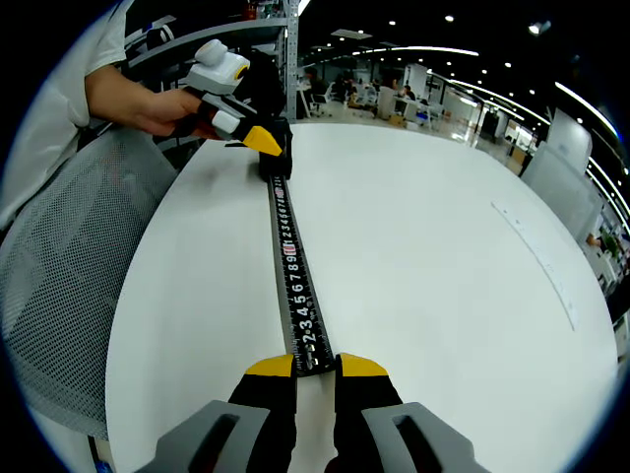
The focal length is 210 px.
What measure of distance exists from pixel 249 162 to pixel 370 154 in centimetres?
23.3

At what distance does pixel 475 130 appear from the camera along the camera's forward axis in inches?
145.03

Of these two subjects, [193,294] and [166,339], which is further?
[193,294]

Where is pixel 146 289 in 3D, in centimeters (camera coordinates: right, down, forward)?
(-16.4, 3.9, 14.6)

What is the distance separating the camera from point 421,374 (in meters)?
0.118

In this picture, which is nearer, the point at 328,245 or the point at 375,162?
the point at 328,245

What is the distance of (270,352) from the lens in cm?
12.7

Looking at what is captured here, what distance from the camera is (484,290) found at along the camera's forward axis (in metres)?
0.168

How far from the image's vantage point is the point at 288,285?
0.153 metres

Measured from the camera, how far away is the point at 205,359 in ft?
0.383

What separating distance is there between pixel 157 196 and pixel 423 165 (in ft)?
1.684

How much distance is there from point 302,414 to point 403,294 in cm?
12.3

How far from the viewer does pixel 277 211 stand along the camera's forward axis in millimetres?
215

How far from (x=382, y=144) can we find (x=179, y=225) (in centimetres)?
44.5

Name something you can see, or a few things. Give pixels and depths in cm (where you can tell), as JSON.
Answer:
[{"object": "case", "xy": [277, 159]}, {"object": "blade", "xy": [292, 271], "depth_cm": 16.4}]

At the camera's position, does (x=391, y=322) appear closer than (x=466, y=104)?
Yes

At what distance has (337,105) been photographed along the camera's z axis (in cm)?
402.8

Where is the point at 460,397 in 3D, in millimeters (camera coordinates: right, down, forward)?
(109, 114, 100)
